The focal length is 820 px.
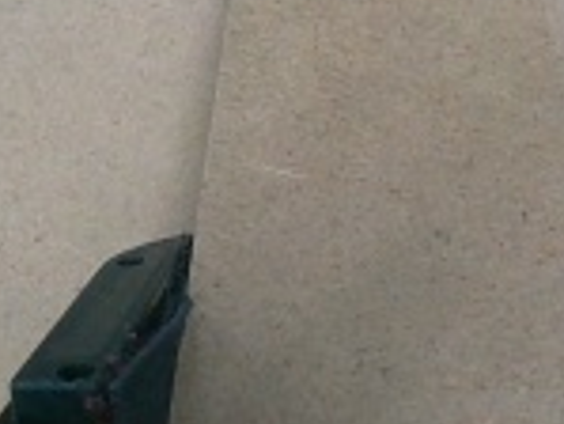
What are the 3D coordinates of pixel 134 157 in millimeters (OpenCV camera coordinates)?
(-22, -8, 125)

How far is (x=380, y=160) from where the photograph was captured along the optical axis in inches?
3.71

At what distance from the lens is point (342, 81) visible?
0.100m

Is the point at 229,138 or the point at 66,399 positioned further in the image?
the point at 229,138

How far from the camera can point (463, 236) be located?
0.290ft

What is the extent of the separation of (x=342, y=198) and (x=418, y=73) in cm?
2.2

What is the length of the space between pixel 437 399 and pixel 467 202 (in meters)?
0.024

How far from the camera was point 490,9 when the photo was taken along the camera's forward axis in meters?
0.111

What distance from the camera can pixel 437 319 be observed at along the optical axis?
83 millimetres

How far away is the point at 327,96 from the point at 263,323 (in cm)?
3.1

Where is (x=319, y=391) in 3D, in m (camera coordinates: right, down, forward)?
(0.004, 0.017, 0.078)

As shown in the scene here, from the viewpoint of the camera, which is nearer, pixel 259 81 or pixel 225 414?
pixel 225 414

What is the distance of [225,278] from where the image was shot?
85mm

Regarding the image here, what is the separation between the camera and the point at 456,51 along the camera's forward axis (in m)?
0.104

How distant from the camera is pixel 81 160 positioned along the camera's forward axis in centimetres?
12.5

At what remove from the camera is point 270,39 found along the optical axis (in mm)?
104

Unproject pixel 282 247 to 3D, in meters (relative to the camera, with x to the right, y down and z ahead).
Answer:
(0.000, 0.004, 0.087)
